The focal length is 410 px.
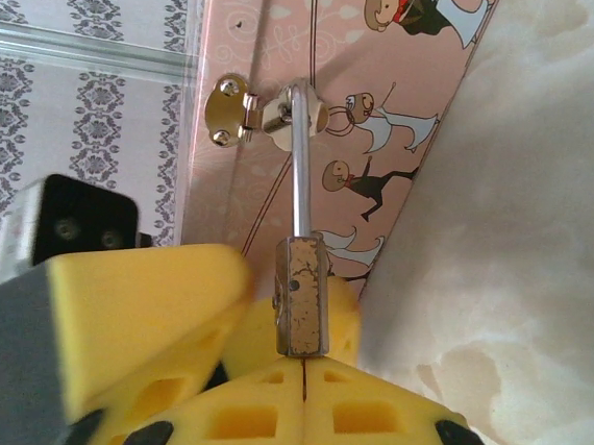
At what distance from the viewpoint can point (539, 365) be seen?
0.103 meters

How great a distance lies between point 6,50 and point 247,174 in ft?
2.315

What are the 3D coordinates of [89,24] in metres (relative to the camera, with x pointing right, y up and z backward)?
(-0.318, 0.303, -0.623)

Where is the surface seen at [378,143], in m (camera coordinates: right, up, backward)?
(0.029, 0.028, -0.146)

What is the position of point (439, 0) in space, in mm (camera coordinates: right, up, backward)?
(42, 66, -120)

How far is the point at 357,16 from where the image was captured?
11.8cm

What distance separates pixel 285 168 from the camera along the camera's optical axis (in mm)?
142

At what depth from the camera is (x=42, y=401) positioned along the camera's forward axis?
0.071 metres

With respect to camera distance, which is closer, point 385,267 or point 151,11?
point 385,267

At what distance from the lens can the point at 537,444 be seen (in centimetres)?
10.2

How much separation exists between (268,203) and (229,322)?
0.071 metres

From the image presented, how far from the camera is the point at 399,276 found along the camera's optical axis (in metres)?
0.166

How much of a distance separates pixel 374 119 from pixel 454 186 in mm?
35

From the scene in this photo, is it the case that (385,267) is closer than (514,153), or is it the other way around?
(514,153)

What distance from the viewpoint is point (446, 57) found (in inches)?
5.17

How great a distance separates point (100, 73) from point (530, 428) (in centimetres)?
75.9

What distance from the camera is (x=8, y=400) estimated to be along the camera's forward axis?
77 mm

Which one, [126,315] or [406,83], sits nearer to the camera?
[126,315]

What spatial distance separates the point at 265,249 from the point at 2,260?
9.5cm

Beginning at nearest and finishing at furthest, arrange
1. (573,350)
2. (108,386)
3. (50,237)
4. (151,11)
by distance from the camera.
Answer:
1. (108,386)
2. (573,350)
3. (50,237)
4. (151,11)

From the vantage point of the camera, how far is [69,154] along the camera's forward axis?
64.6 centimetres

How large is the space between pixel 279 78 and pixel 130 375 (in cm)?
9.0

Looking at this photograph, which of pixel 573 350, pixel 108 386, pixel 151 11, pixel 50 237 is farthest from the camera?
pixel 151 11
